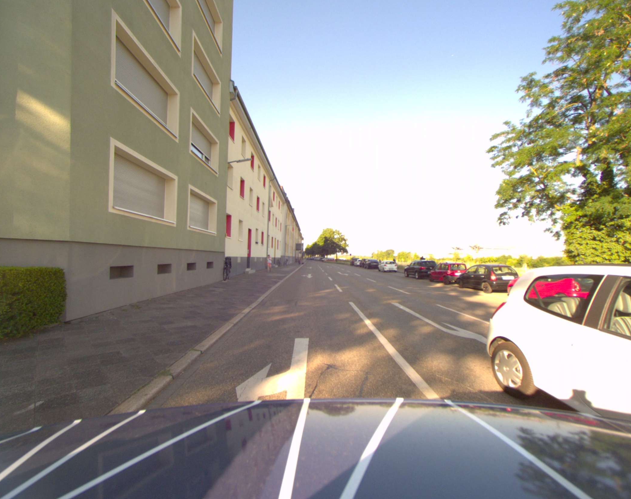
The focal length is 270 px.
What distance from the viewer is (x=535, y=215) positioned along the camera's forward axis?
1945cm

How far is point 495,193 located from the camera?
16473 mm

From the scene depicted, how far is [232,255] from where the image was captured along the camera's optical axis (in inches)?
683

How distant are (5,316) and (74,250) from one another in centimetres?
178

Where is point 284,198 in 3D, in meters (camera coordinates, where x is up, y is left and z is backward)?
(7.56, 4.84, -41.90)

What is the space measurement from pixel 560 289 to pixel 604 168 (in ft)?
60.8

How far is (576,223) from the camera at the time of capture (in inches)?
624

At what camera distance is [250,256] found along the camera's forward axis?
73.9ft

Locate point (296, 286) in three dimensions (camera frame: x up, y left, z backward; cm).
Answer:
(-206, 113, -1507)

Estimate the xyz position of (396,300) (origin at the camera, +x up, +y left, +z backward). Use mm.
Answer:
(-1996, -3118, -10711)

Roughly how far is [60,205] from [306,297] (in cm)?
791

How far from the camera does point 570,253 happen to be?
1599cm

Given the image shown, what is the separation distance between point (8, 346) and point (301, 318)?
5.46 metres

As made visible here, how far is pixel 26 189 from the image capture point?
4816 millimetres

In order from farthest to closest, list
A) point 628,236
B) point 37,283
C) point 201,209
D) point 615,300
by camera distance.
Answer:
1. point 628,236
2. point 201,209
3. point 37,283
4. point 615,300

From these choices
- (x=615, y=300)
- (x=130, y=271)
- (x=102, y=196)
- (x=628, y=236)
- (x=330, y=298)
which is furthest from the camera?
(x=628, y=236)

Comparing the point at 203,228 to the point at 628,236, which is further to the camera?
the point at 628,236

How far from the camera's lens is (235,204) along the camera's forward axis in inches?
699

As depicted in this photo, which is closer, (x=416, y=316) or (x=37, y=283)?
(x=37, y=283)

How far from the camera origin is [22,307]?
4144 millimetres

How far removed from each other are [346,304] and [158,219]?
6905mm

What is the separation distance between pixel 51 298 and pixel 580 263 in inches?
844

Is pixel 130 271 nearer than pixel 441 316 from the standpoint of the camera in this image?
Yes
